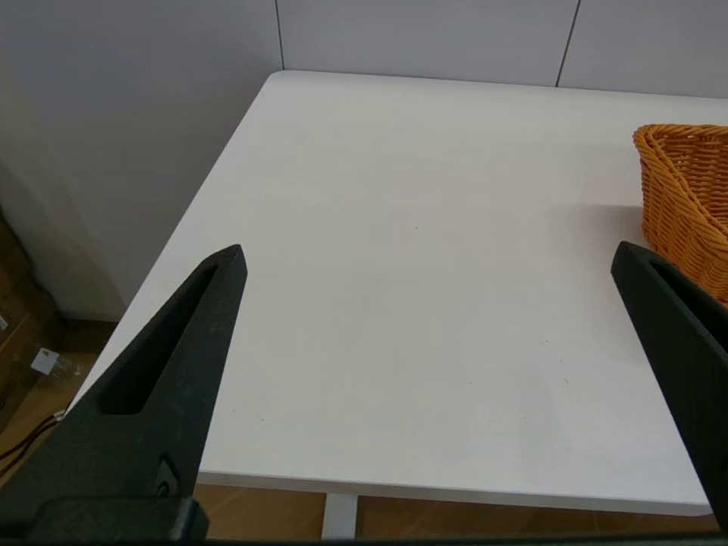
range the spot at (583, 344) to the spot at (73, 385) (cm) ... 113.1
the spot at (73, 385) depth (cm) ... 112.5
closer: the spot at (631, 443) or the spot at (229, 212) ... spot at (631, 443)
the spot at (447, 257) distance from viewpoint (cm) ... 42.7
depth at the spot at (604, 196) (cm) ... 50.7
